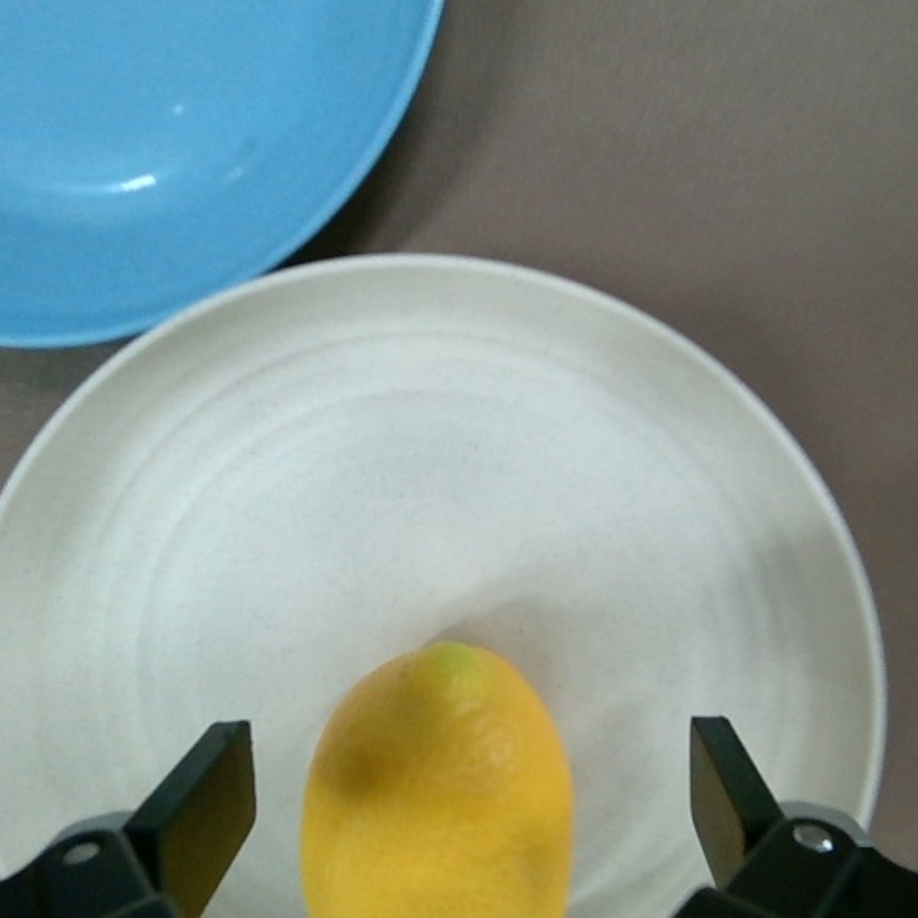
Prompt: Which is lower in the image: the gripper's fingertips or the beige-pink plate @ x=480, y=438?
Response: The gripper's fingertips.

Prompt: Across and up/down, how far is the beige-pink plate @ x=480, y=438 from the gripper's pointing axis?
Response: Right by 0.1 cm, then up by 6.3 cm.

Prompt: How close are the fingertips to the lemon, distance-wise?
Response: 1.6 cm.

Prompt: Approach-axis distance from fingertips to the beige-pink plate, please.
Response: 2.7 cm.

